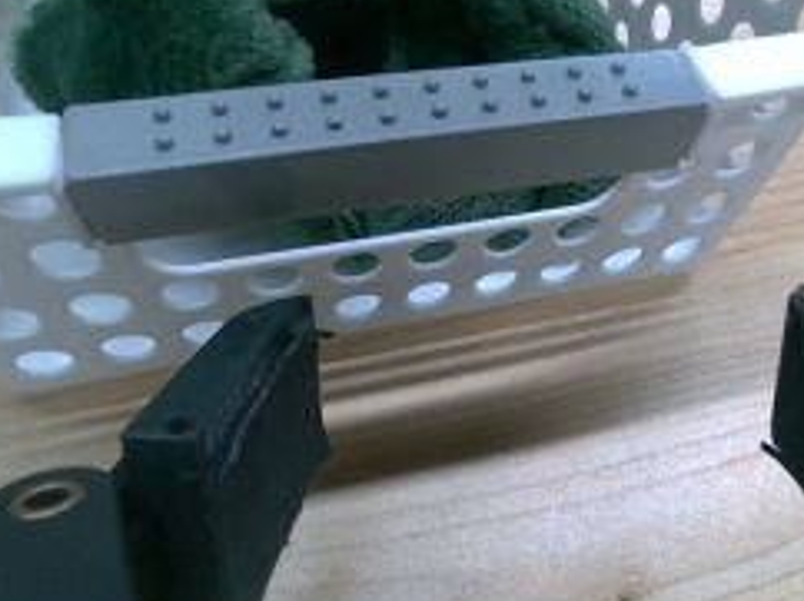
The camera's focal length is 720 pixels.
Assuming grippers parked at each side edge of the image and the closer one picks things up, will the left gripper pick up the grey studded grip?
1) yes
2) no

1

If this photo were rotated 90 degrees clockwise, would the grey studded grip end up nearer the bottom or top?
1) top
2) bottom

1

